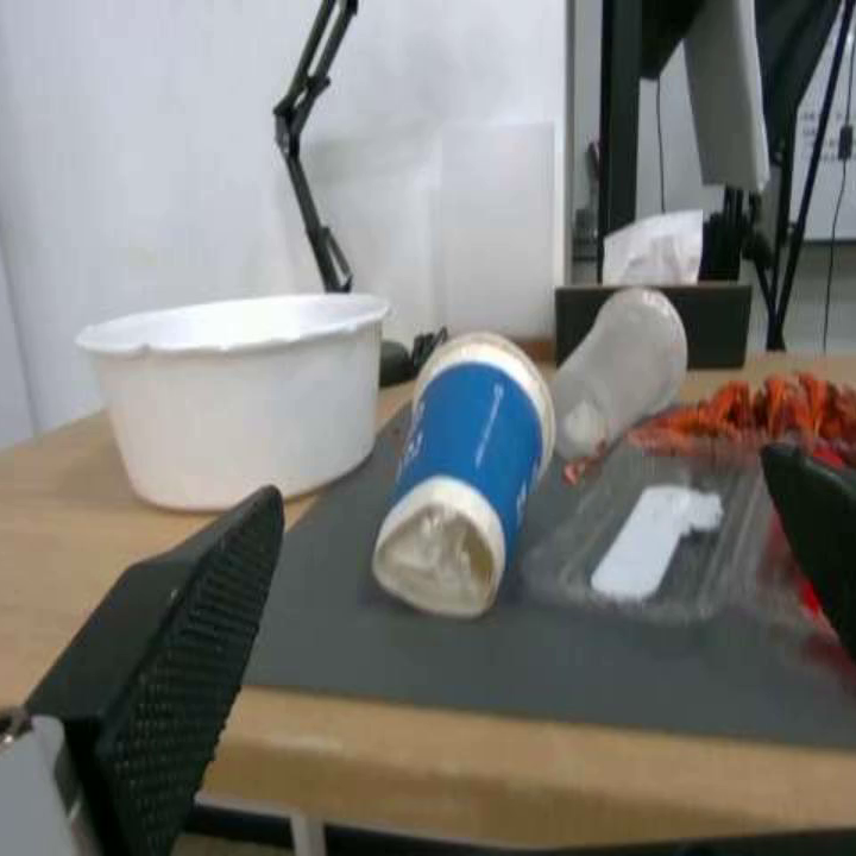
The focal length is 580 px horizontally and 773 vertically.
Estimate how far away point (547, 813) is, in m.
0.201
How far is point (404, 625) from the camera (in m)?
0.282
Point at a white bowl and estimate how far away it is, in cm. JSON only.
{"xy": [239, 392], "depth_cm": 37.3}
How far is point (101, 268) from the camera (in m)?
0.951
